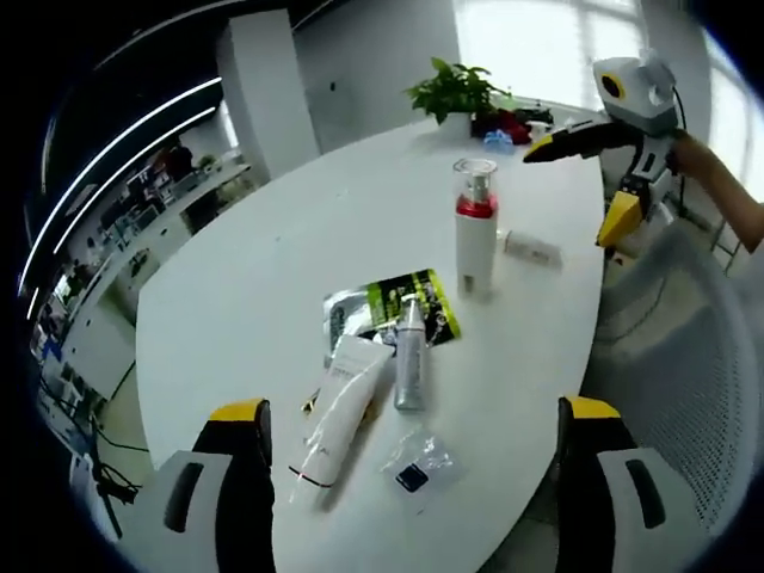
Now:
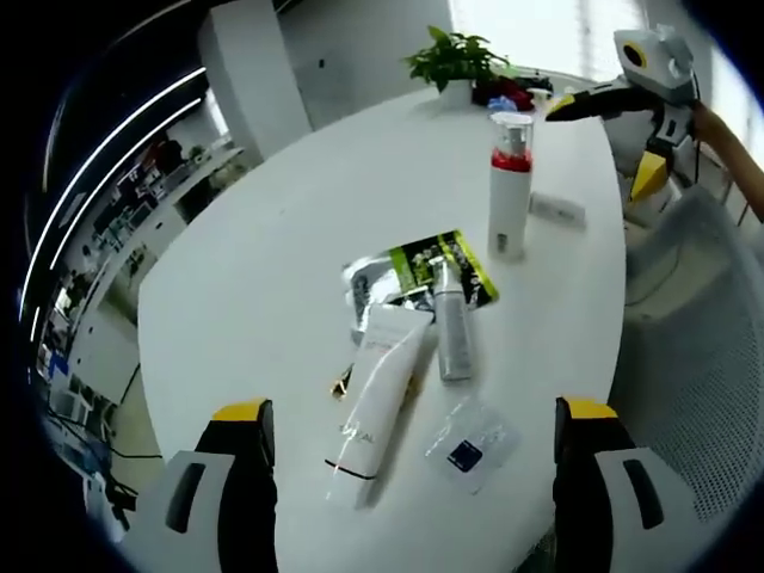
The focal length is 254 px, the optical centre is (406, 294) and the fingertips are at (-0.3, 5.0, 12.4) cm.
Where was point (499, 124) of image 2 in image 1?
[465, 173]
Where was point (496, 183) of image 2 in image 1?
[460, 228]
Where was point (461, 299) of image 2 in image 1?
[421, 336]
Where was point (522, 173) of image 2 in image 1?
[486, 219]
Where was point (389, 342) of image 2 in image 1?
[354, 370]
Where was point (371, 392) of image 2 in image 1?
[333, 413]
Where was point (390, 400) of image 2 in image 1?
[349, 422]
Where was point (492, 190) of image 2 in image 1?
[457, 235]
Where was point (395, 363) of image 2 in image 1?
[356, 390]
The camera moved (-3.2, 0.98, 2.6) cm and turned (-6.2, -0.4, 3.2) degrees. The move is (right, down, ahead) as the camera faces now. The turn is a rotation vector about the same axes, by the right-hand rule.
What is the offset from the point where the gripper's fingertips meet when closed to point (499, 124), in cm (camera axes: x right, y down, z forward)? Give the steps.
Same point in image 1: (465, 173)
Lens distortion: too large to triangulate
Estimated depth ≈ 16.5 cm
Right of the camera ≈ 7.7 cm
Down from the camera ≈ -14.0 cm
Offset = (right, down, depth) - fingertips = (7.7, -14.0, 16.5) - (-0.3, 5.0, 12.4) = (8.0, -19.0, 4.1) cm
Between the fingers? no
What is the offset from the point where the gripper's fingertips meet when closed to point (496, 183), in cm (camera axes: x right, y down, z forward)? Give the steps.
Same point in image 1: (460, 228)
Lens distortion: too large to triangulate
Estimated depth ≈ 20.8 cm
Right of the camera ≈ 8.3 cm
Down from the camera ≈ -10.3 cm
Offset = (right, down, depth) - fingertips = (8.3, -10.3, 20.8) - (-0.3, 5.0, 12.4) = (8.6, -15.3, 8.4) cm
Between the fingers? no
